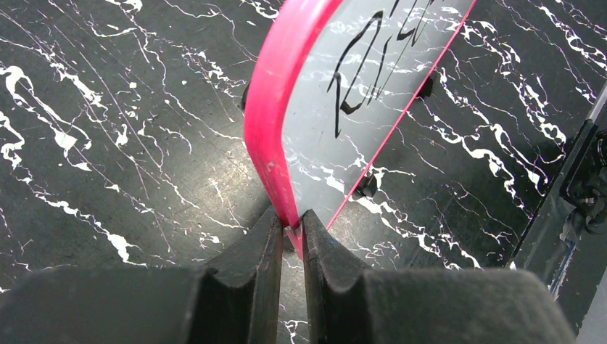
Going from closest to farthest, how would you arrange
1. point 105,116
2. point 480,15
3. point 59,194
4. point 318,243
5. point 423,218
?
point 318,243 < point 59,194 < point 105,116 < point 423,218 < point 480,15

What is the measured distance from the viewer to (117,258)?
0.274 meters

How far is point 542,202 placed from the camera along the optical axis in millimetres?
405

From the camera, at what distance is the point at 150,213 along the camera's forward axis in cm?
28.8

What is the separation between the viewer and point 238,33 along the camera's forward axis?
1.120ft

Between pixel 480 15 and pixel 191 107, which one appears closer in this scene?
pixel 191 107

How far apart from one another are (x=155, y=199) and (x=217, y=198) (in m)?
0.057

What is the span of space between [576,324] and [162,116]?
1.762ft

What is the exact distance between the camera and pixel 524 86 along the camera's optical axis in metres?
0.432

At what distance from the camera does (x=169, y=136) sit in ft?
0.999

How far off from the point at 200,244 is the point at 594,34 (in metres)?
0.636

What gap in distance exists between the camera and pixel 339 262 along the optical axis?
3.28 inches

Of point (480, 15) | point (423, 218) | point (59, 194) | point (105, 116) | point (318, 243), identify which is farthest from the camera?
point (480, 15)

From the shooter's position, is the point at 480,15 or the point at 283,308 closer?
the point at 283,308

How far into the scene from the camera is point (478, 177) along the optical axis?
386 mm

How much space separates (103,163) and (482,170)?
1.383ft

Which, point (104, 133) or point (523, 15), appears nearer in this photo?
point (104, 133)

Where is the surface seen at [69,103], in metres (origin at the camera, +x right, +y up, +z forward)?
(-0.219, 0.064, 0.287)

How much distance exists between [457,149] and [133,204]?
0.365m

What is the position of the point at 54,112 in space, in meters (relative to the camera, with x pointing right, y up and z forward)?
(-0.231, 0.055, 0.282)

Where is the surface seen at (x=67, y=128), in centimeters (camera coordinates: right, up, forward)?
(-21.9, 4.1, 28.3)

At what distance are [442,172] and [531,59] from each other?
0.231m

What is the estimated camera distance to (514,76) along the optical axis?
43.1cm
